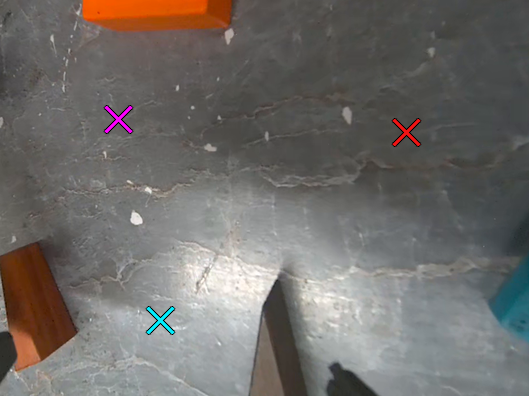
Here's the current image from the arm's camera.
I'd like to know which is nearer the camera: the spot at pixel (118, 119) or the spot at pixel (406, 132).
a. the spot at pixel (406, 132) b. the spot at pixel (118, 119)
a. the spot at pixel (406, 132)
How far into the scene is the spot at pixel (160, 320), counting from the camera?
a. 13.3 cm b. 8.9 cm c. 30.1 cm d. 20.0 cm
d. 20.0 cm
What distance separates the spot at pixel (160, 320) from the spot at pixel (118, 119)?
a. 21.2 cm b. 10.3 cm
b. 10.3 cm
